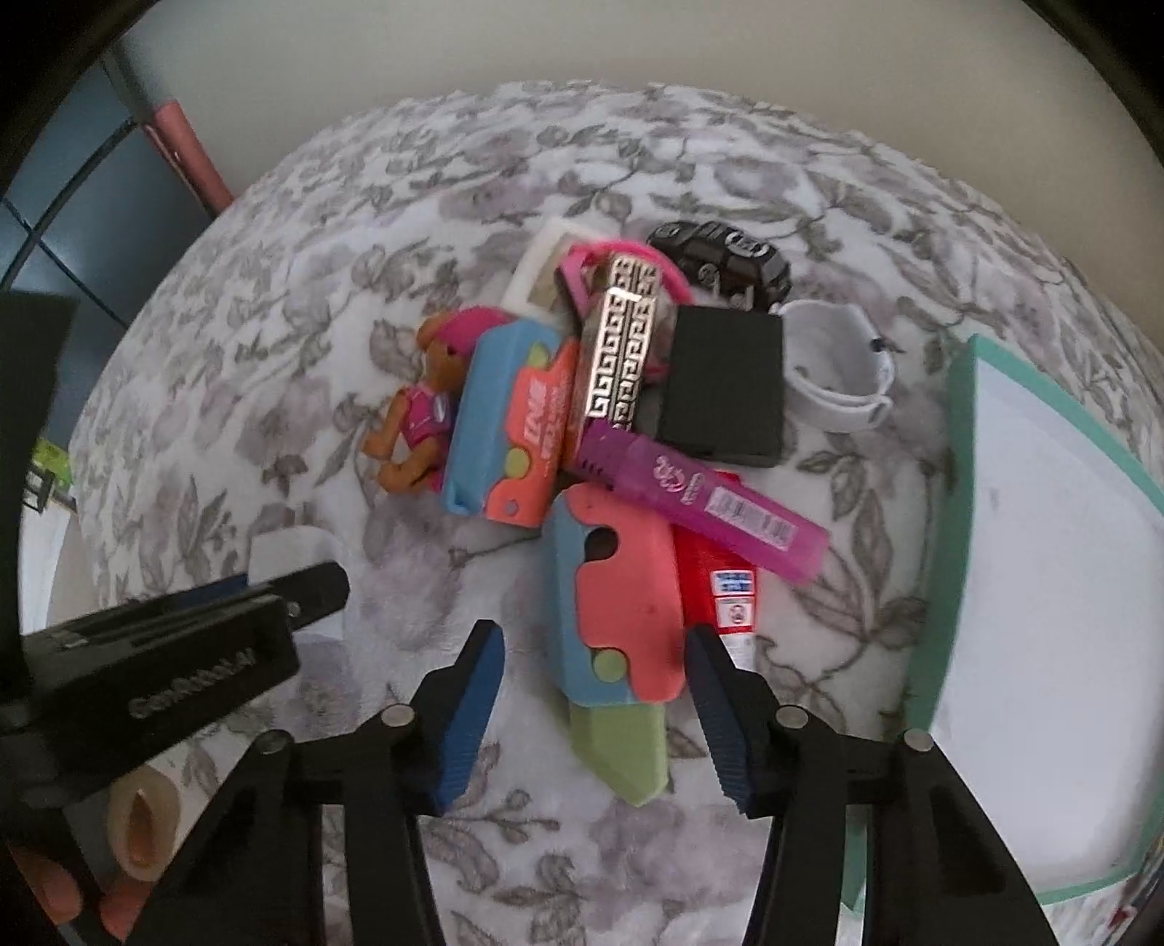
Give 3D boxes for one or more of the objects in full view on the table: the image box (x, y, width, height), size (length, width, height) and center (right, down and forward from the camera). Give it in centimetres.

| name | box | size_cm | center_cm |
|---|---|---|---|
| black square box | [657, 306, 127, 161] | [5.1, 3.9, 3.9] | [4.8, -2.5, 14.8] |

